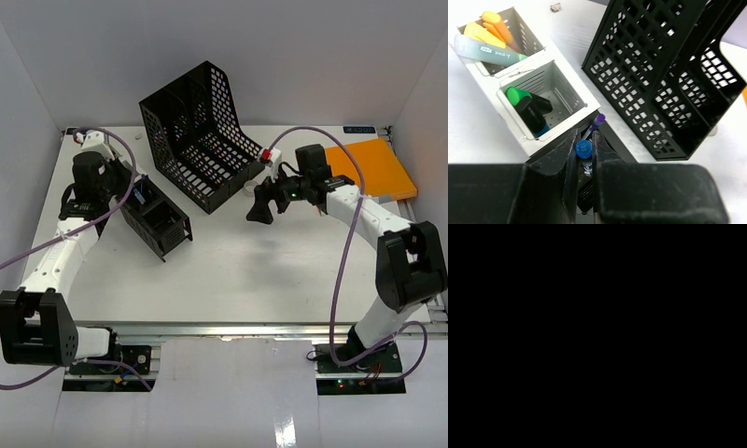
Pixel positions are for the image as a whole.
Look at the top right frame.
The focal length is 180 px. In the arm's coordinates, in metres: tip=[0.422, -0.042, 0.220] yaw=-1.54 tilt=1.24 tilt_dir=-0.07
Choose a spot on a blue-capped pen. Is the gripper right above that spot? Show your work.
Blue-capped pen: at (584, 147)
Going straight down, the gripper lands at: (558, 158)
Error right in the image ≈ -0.011 m, ignoring height (the point only appears right of the landing spot because of the viewpoint)
Error up in the image ≈ -0.017 m, ignoring height (the point only appears above the landing spot because of the viewpoint)
Image right, in the arm's axes = (cos(yaw), sin(yaw)) = (cos(-1.54), sin(-1.54)) = (0.031, -1.000)
Image up, in the arm's axes = (-sin(yaw), cos(yaw)) = (1.000, 0.031)
Move = error right × image right + error up × image up = -0.011 × (0.031, -1.000) + (-0.017) × (1.000, 0.031) = (-0.017, 0.010) m
Target = tip + move = (0.422, -0.042) + (-0.017, 0.010) = (0.405, -0.032) m
Length of the move = √((-0.017)² + 0.010²) = 0.01972 m
Lined up (within 0.02 m)? 0.01972 < 0.02, so yes
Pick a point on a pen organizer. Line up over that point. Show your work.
Pen organizer: at (560, 89)
Going straight down, the gripper lands at: (558, 158)
Error right in the image ≈ -0.014 m
Error up in the image ≈ 0.094 m
Image right, in the arm's axes = (cos(yaw), sin(yaw)) = (cos(-1.54), sin(-1.54)) = (0.031, -1.000)
Image up, in the arm's axes = (-sin(yaw), cos(yaw)) = (1.000, 0.031)
Move = error right × image right + error up × image up = -0.014 × (0.031, -1.000) + 0.094 × (1.000, 0.031) = (0.094, 0.017) m
Target = tip + move = (0.422, -0.042) + (0.094, 0.017) = (0.516, -0.025) m
Length of the move = √(0.094² + 0.017²) = 0.096 m
Lined up before the move (within 0.02 m)? 0.096 ≥ 0.02, so no
